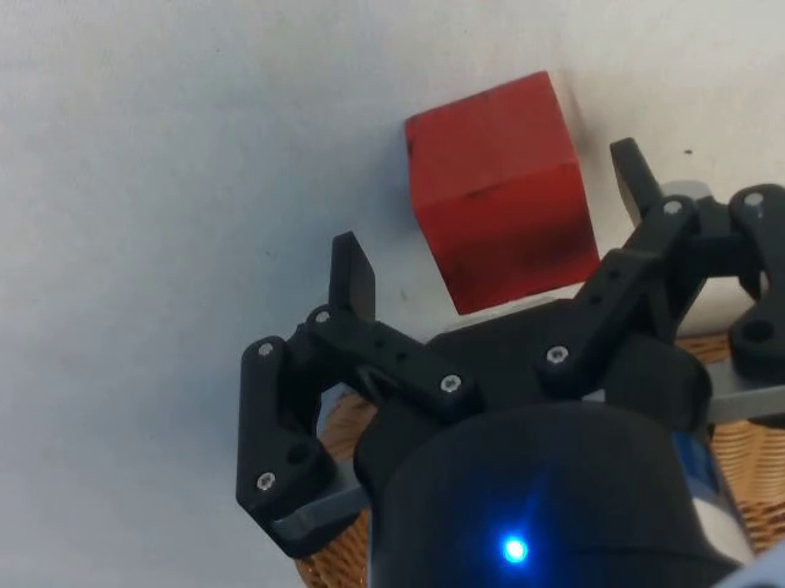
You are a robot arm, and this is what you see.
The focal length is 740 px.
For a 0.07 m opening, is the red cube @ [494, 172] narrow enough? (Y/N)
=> Y
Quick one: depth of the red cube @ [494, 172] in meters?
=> About 0.215 m from the camera.
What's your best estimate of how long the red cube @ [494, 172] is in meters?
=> close to 0.067 m
